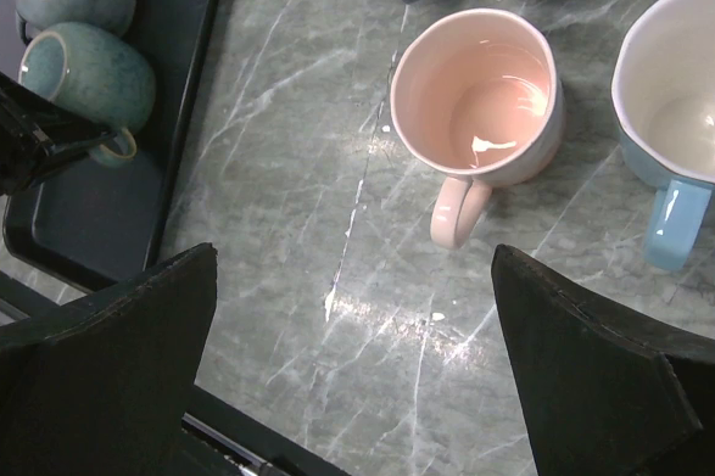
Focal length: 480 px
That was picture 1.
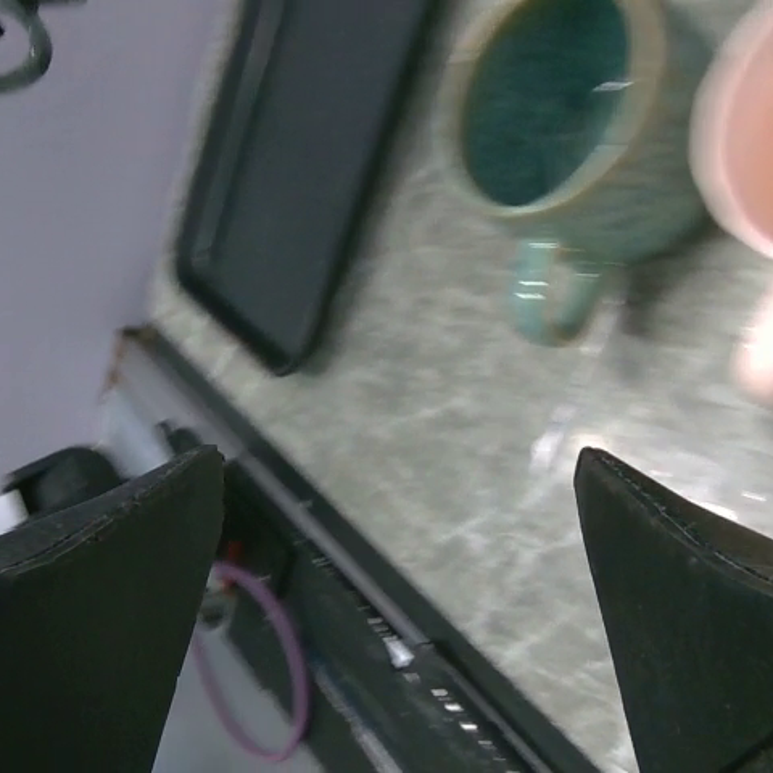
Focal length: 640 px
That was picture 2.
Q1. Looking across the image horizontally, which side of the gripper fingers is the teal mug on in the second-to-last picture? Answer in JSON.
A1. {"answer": "left"}

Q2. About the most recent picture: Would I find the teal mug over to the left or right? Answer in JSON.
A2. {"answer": "right"}

